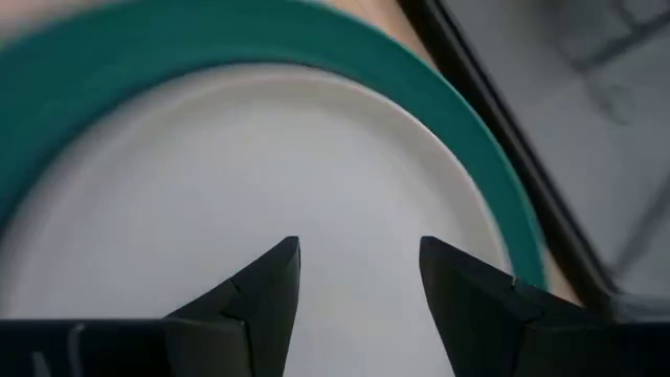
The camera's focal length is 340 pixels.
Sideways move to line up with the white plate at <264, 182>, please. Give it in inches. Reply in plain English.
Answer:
Laterally, the white plate at <264, 182> lies away from the gripper tips by 1.6 inches to the left.
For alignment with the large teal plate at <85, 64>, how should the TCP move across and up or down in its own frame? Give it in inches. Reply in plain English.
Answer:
In the gripper frame, pointing the fingers straight at the large teal plate at <85, 64> calls for a shift of 4.1 inches to the left and 2.2 inches up.
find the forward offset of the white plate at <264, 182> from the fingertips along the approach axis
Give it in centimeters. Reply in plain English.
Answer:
Measured along the approach axis, the fingertips are short of the white plate at <264, 182> by 5.2 centimeters.
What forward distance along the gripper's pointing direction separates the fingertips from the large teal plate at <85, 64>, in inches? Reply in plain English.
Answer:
The approach depth from the fingertips to the large teal plate at <85, 64> is about 1.6 inches.
